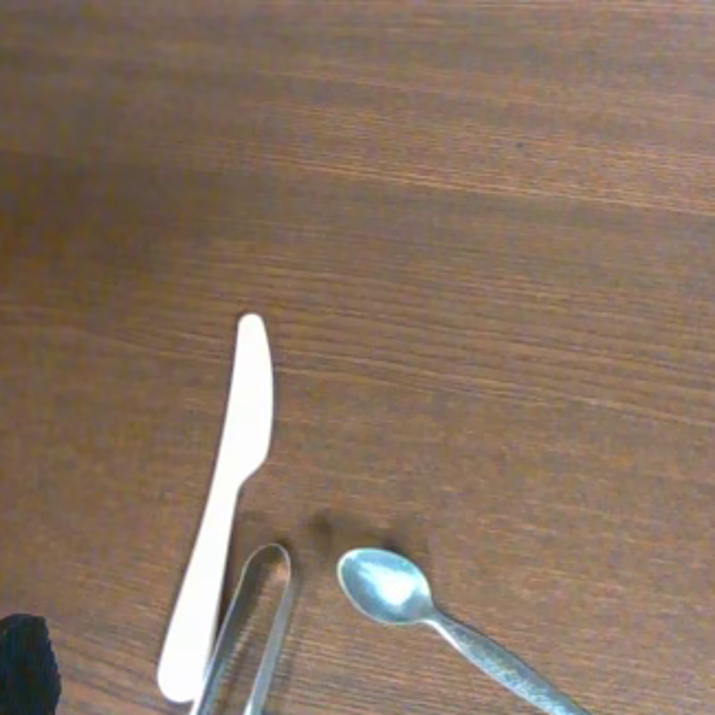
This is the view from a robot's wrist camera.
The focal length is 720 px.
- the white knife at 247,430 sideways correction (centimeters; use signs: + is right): -7
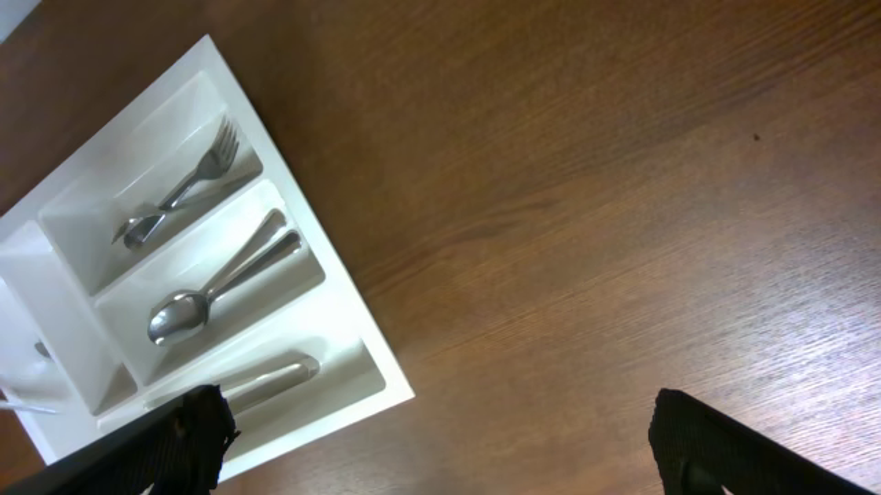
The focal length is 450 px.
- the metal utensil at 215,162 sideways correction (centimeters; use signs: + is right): -21
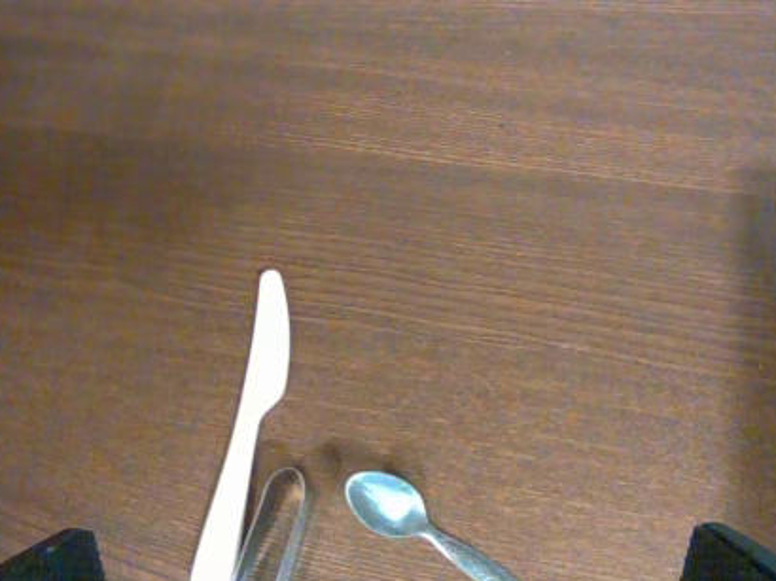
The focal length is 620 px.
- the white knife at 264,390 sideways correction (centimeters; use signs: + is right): -7
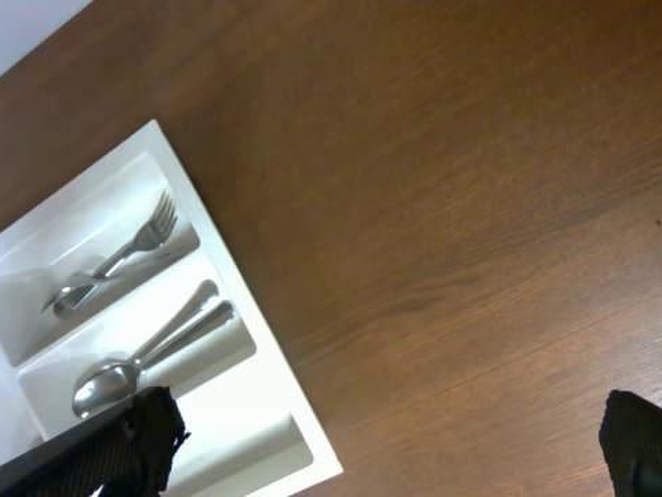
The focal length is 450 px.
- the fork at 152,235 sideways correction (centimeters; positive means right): -23
